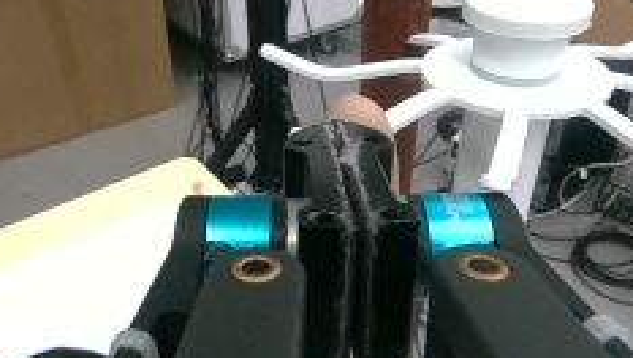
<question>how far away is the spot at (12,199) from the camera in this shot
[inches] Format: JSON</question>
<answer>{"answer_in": 67.9}</answer>
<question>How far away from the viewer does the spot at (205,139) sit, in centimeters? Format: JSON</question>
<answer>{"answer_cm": 147.5}</answer>
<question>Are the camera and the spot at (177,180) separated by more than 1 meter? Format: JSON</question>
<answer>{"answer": false}</answer>
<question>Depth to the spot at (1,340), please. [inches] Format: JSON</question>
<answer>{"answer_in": 22.5}</answer>
